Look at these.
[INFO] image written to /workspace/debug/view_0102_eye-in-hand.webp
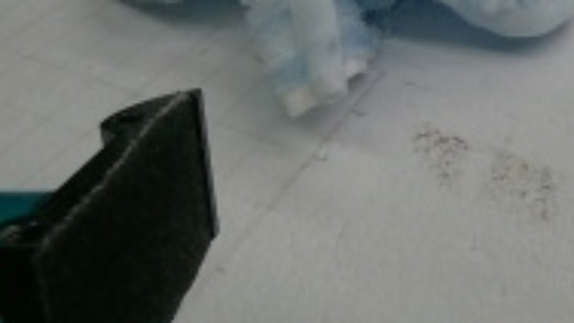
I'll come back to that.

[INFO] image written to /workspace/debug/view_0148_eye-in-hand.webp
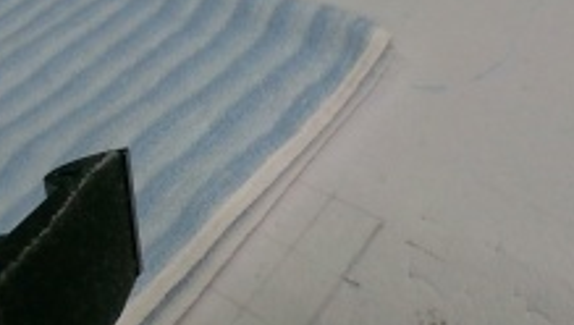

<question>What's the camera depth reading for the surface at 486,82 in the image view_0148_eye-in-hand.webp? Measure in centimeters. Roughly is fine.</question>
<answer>Roughly 22 cm.</answer>
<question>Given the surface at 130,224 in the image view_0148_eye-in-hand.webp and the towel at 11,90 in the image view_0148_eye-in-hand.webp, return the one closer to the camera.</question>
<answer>The nearer one is the surface at 130,224 in the image view_0148_eye-in-hand.webp.</answer>
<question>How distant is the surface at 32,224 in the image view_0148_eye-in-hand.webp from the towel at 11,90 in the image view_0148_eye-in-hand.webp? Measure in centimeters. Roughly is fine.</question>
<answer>Straight line: 20 cm.</answer>
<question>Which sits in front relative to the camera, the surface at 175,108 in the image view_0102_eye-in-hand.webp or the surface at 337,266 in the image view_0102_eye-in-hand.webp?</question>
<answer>Pretty sure it's the surface at 175,108 in the image view_0102_eye-in-hand.webp.</answer>
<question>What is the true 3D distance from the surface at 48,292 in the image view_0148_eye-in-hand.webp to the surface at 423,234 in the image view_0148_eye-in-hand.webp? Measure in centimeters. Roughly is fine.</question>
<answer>It comes to 13 cm.</answer>
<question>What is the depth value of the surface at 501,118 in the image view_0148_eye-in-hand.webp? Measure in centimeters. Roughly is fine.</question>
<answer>It's about 21 cm away.</answer>
